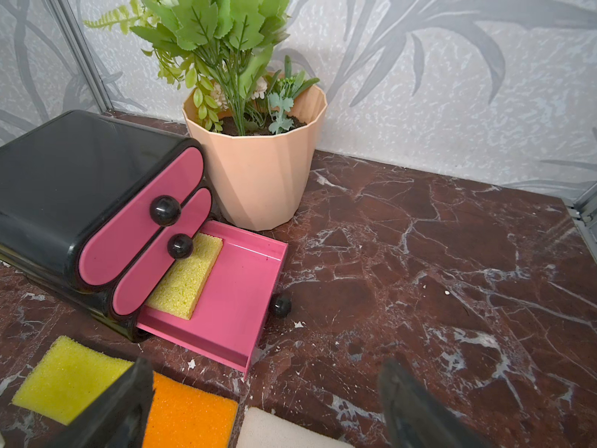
<question>Suppose the picture is rotated 270 degrees counterclockwise. Is the yellow sponge at (x=184, y=277) then in the bottom or top half?</question>
<answer>top</answer>
<question>To spot the yellow sponge at (x=184, y=277) near the beginning of an edge-to-edge sweep of the photo, should the sweep begin at the left or right edge?</question>
<answer>left</answer>
